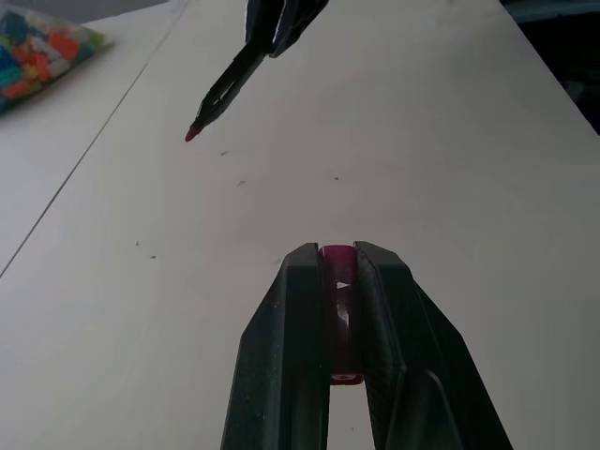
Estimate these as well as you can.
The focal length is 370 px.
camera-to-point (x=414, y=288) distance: 7.2 centimetres
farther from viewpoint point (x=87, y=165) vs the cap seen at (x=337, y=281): point (x=87, y=165)
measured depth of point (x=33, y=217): 27.9 centimetres
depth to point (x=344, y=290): 8.5 centimetres
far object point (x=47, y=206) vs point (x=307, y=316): point (x=47, y=206)
